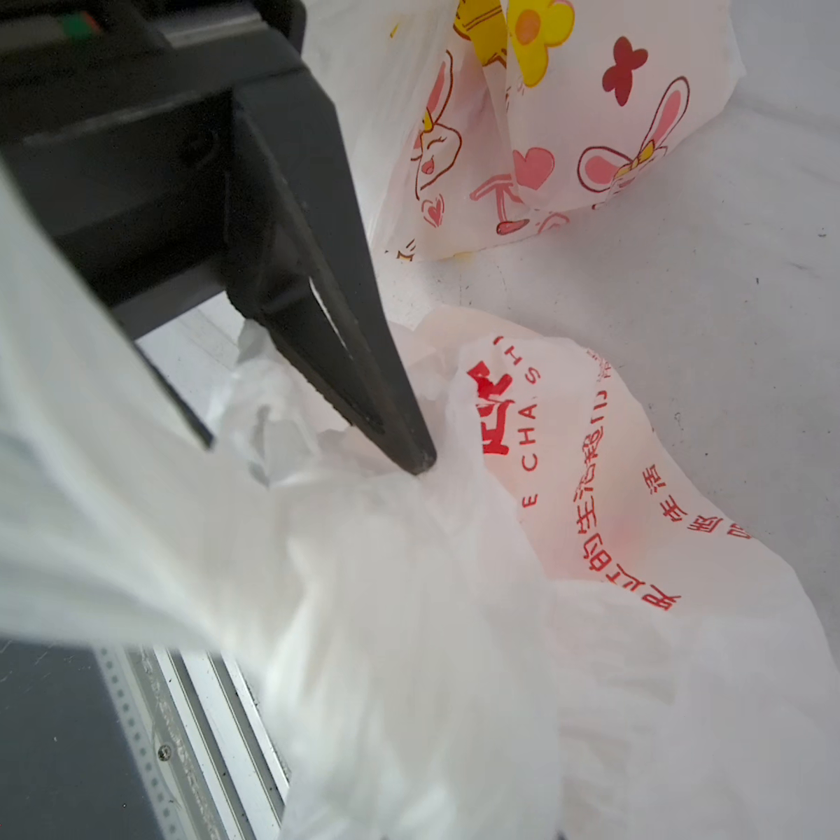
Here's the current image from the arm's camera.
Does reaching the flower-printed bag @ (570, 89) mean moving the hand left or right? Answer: right
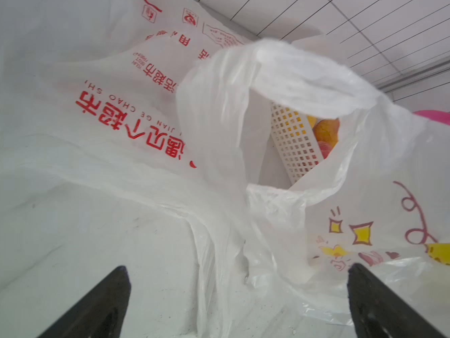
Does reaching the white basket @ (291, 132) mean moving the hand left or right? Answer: right
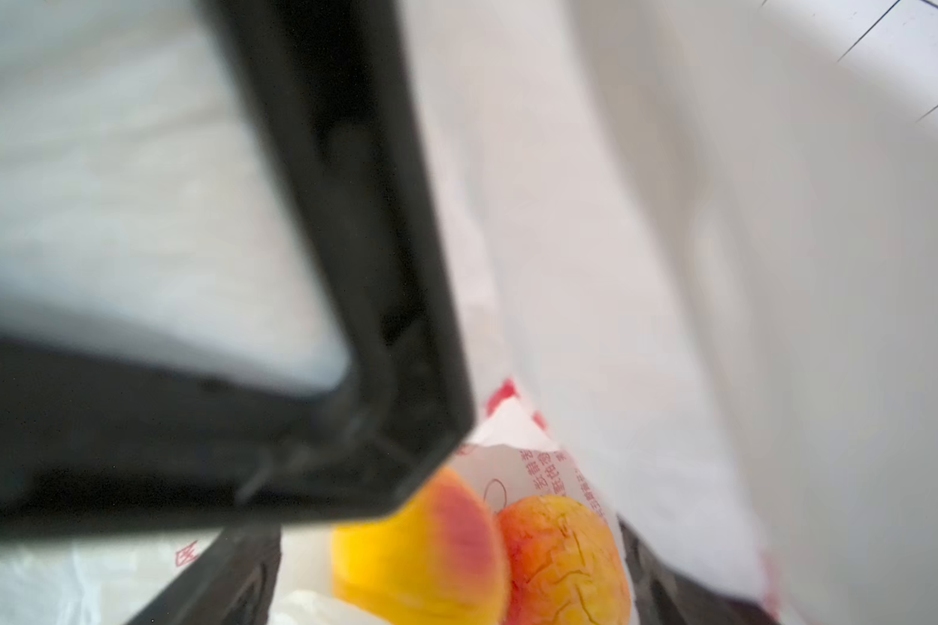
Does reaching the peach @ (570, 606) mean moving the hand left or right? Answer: right
